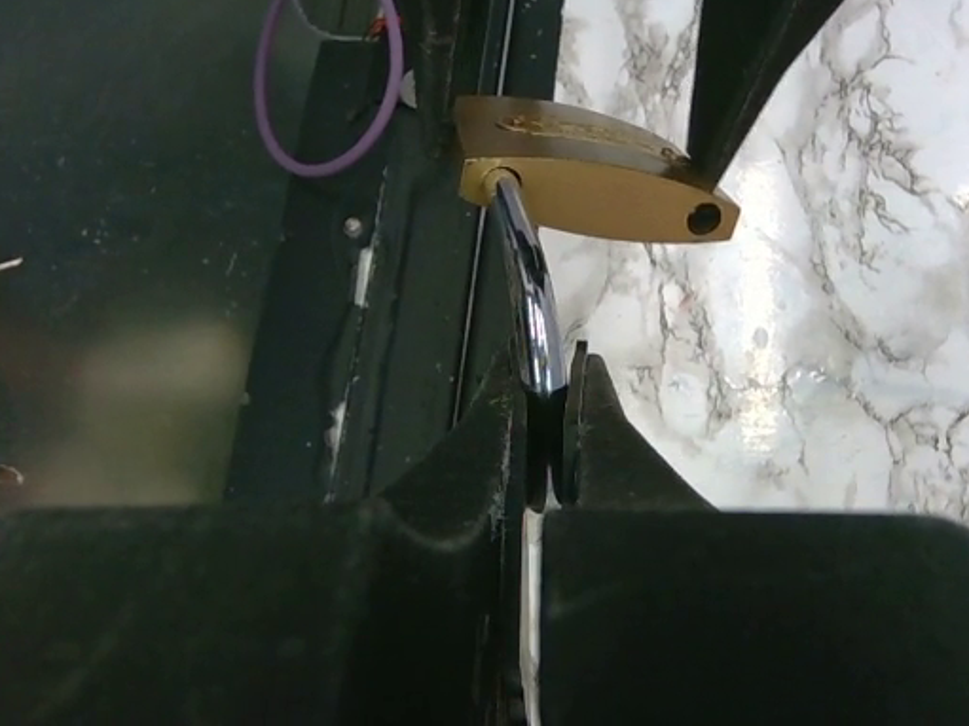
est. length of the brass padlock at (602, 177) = 6.4 cm
